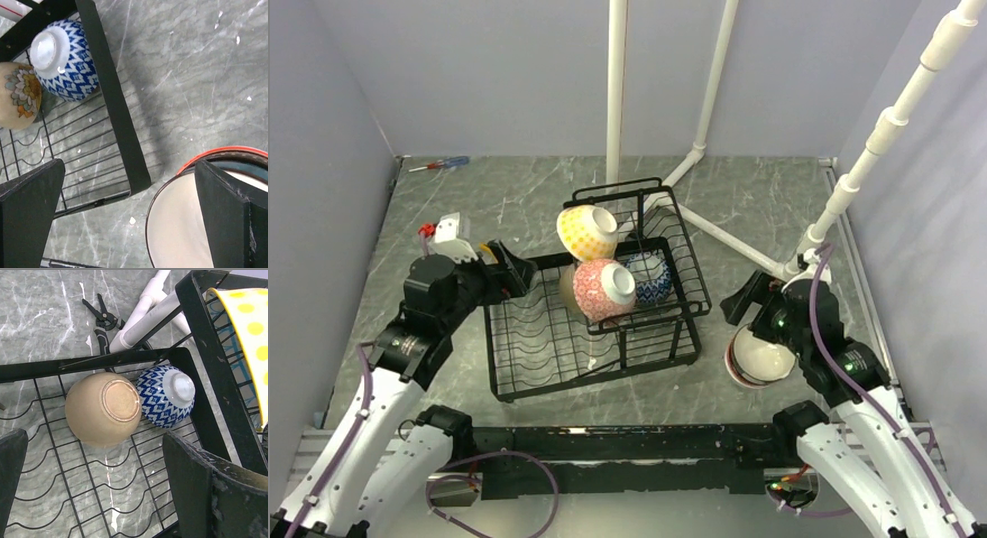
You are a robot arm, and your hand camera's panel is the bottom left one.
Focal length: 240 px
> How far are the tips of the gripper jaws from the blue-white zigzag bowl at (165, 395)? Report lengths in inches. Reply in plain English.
The Euclidean distance from the gripper fingertips to the blue-white zigzag bowl at (165, 395) is 10.4in.
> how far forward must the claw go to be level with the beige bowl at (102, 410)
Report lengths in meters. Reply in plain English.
The axial distance from the jaws to the beige bowl at (102, 410) is 0.108m.
